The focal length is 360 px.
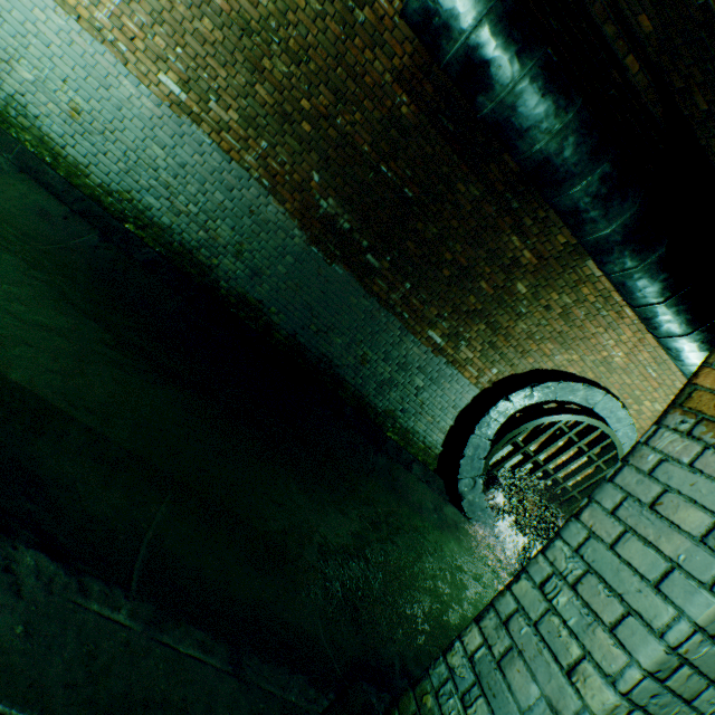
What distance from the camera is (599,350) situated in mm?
5863

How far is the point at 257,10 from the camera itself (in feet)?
13.9

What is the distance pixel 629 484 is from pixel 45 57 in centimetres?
695

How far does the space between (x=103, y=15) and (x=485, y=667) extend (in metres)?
6.95

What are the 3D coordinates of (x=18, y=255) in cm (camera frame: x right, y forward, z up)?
(-333, 351, 100)

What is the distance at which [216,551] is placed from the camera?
2.25m

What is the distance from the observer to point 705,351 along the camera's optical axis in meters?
3.72

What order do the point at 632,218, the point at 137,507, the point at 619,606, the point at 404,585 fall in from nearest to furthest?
the point at 619,606, the point at 137,507, the point at 632,218, the point at 404,585

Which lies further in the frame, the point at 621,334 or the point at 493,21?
the point at 621,334

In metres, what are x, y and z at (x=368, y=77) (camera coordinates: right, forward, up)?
(0.13, 4.38, 3.43)

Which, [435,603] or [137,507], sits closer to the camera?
[137,507]

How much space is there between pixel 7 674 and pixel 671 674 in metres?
1.82

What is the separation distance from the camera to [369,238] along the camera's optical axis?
537 cm

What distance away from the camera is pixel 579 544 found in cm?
127

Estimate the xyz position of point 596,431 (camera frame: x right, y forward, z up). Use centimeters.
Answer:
(411, 616, -128)

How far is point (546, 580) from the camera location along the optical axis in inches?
50.5

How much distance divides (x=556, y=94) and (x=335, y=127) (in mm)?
2891

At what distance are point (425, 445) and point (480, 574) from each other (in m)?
2.16

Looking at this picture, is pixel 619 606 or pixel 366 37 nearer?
pixel 619 606

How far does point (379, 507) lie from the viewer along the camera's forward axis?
4.93m

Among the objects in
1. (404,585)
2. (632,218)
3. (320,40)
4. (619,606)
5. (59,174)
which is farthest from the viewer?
(59,174)

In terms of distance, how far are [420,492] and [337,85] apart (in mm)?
6161

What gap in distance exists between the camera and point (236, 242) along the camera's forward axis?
16.9ft
